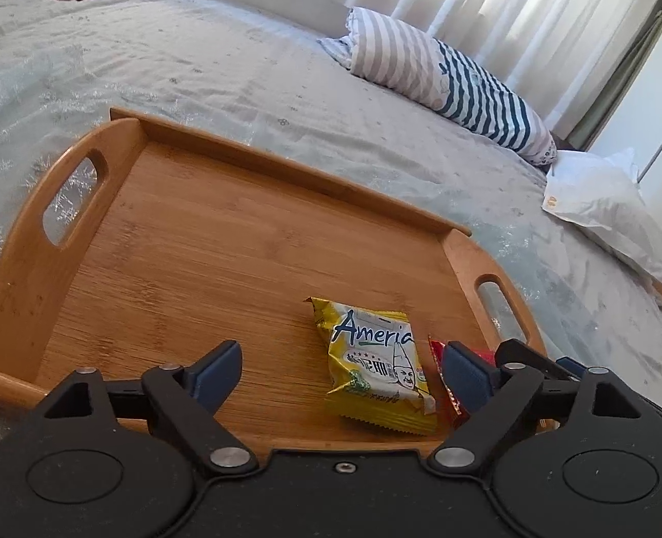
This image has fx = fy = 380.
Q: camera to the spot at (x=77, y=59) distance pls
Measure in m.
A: 0.304 m
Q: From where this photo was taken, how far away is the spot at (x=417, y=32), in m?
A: 1.099 m
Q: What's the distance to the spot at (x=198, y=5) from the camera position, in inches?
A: 35.1 in
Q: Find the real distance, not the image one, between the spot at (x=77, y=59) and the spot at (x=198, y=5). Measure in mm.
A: 816 mm
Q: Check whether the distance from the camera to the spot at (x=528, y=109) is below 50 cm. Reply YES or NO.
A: NO
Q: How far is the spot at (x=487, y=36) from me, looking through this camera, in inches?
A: 51.9 in
